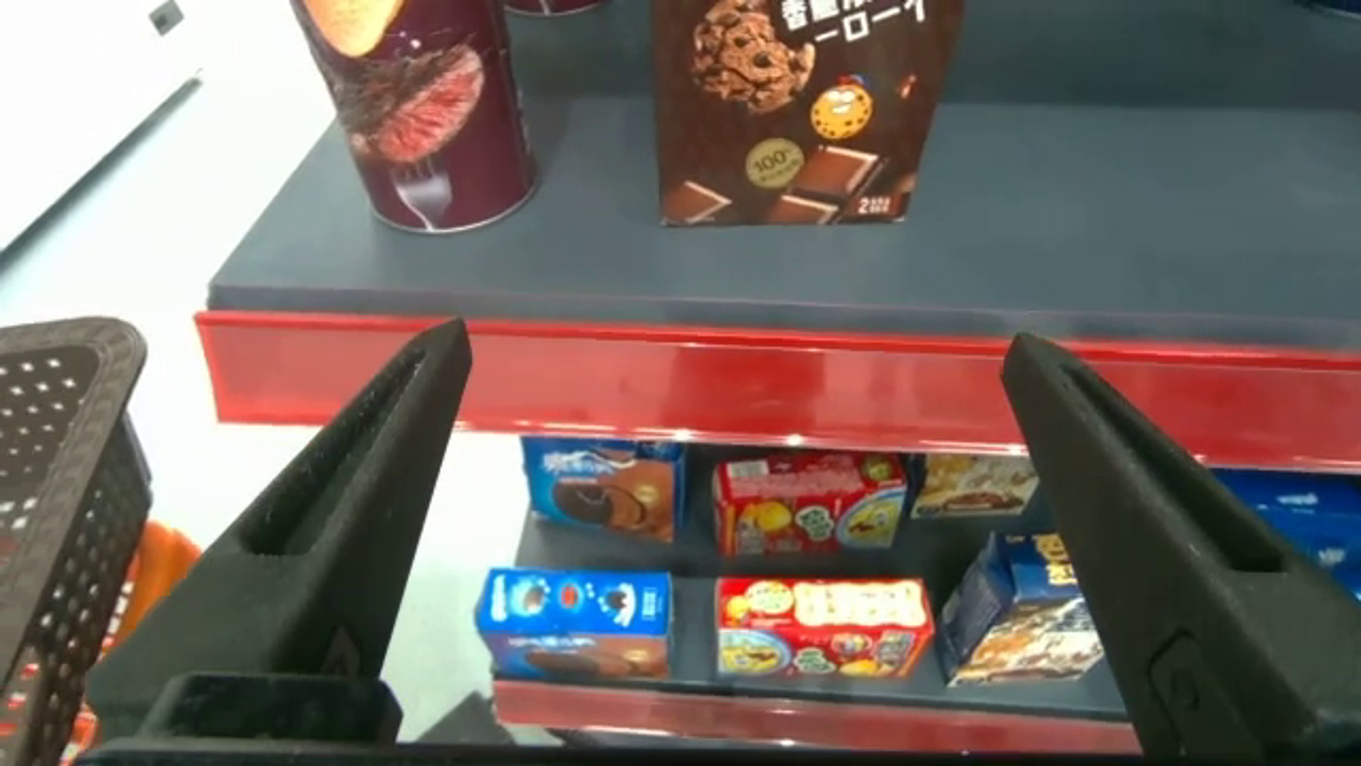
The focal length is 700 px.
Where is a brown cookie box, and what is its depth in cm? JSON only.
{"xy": [792, 107], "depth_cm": 21.1}
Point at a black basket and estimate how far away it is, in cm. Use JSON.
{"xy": [62, 511], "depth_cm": 25.4}
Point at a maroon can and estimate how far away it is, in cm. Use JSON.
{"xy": [426, 107], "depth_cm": 21.4}
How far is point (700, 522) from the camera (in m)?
0.589
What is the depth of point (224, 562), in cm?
7.5
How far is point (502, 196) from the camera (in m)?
0.247
